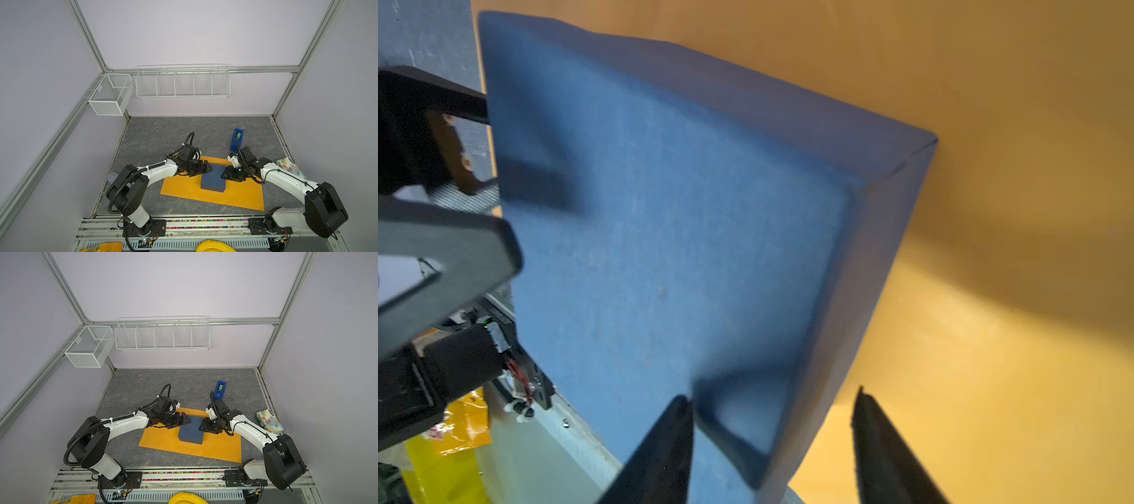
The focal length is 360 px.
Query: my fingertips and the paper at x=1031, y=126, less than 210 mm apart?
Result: Yep.
